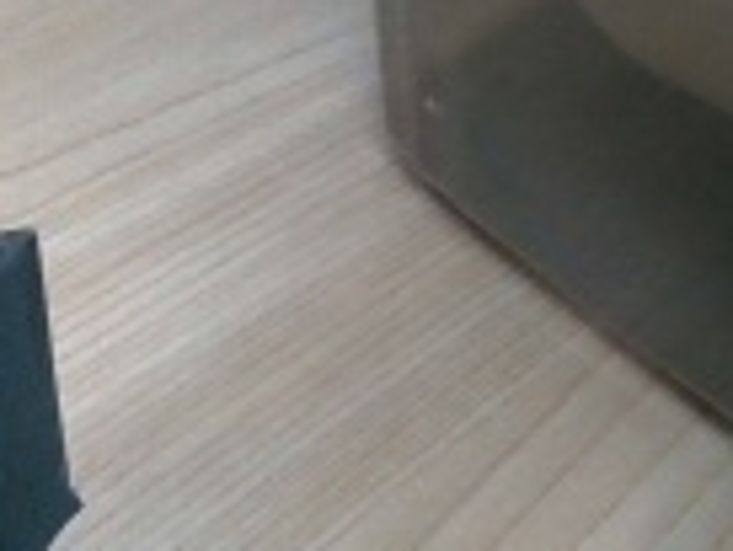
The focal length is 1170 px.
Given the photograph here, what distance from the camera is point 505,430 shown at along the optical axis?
0.574ft

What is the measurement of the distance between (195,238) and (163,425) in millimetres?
36

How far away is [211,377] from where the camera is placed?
18.0 centimetres

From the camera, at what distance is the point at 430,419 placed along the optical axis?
0.176 meters

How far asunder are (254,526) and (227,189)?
6.3 cm

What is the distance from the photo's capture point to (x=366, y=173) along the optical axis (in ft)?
0.679

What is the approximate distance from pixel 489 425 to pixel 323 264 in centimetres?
4.0

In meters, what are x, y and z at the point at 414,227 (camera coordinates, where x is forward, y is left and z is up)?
(0.200, -0.009, 0.008)

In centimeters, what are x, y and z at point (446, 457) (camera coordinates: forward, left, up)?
(17.2, -1.2, -2.7)

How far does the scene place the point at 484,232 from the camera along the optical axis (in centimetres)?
19.9

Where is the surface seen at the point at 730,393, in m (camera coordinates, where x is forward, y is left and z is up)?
(0.171, -0.055, -0.018)

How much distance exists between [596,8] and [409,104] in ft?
0.159

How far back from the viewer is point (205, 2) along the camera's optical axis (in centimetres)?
23.4

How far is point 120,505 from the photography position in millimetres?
167

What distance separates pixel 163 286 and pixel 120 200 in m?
0.020

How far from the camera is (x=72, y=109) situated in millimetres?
215

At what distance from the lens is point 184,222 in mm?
199

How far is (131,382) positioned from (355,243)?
0.043 m
